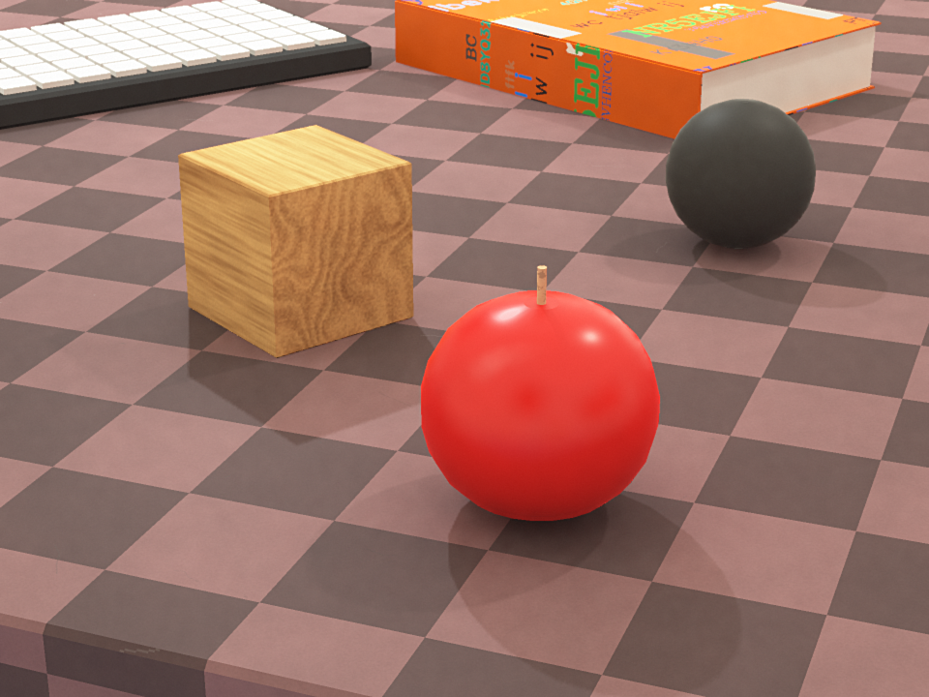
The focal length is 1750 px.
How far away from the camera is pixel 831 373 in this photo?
56.8 cm

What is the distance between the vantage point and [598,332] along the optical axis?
457mm

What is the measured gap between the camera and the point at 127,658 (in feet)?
1.389

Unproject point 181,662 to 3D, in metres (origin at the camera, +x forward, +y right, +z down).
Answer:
(0.418, -0.068, 0.075)

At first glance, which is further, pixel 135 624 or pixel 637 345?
pixel 637 345

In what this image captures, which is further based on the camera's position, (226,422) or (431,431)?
(226,422)

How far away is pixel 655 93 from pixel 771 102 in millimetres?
63

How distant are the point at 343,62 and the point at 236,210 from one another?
354 millimetres

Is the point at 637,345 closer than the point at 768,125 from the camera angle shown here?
Yes

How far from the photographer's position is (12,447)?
51.9 centimetres

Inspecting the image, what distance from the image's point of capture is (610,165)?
2.530 ft

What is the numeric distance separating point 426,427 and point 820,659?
120mm

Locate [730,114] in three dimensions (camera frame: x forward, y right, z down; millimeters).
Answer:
(649, 98, -87)

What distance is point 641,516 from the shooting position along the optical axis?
0.481 metres

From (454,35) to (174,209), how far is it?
23.7cm

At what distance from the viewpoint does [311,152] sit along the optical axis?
1.960 ft

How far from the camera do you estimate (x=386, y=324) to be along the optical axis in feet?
1.981

